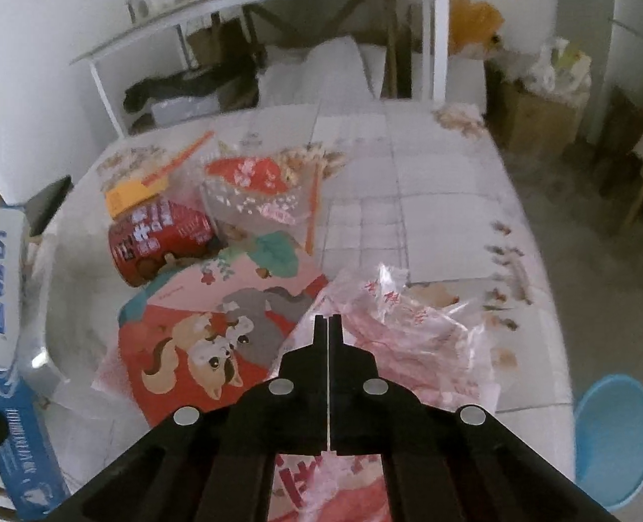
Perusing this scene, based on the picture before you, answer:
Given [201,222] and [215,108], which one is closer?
[201,222]

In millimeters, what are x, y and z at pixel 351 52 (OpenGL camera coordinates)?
(113, 838, -1037)

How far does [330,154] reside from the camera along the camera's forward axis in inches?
14.28

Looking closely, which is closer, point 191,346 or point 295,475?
point 295,475

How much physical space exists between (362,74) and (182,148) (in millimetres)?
938

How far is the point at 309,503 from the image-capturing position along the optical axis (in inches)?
4.31

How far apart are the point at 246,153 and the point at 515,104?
1.167m

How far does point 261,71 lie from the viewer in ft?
3.247

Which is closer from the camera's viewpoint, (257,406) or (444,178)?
(257,406)

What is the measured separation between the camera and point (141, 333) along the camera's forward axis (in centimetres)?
14.9

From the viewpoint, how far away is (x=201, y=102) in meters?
0.926

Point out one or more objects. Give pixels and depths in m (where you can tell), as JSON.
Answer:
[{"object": "red cartoon-animal packet", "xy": [212, 343], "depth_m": 0.148}, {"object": "orange carton", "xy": [130, 197]}, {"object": "orange stick", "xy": [179, 158]}, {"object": "red can", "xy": [157, 237], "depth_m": 0.198}, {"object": "blue basin", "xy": [617, 437]}]

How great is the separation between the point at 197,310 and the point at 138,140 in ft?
1.908

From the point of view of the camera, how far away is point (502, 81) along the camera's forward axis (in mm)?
1056

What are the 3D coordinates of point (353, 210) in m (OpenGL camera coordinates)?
(0.030, 0.048, -0.291)

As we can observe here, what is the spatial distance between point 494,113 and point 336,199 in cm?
137.5

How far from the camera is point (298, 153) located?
37.5cm

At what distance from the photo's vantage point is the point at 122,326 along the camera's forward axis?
15.5cm
